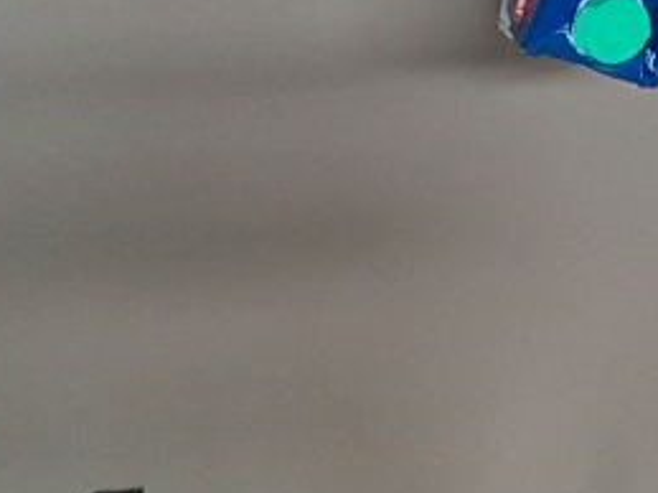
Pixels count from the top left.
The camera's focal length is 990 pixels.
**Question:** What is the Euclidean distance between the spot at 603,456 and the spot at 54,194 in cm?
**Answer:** approx. 41.4 cm

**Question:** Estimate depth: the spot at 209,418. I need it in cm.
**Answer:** approx. 72.2 cm

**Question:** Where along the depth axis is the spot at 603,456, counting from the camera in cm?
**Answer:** approx. 69.4 cm

